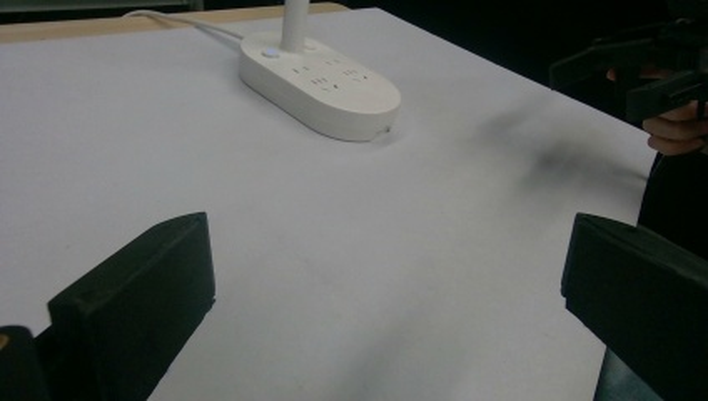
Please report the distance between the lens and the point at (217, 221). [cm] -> Approximately 22.6 cm.
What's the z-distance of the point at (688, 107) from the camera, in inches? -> The camera is 11.7 in from the point at (688, 107).
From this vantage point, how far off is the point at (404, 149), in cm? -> About 33.3 cm from the camera.
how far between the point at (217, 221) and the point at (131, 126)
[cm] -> Approximately 12.0 cm.
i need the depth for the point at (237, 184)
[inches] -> Roughly 10.0 in from the viewpoint.
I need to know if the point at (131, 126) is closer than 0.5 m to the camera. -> Yep.
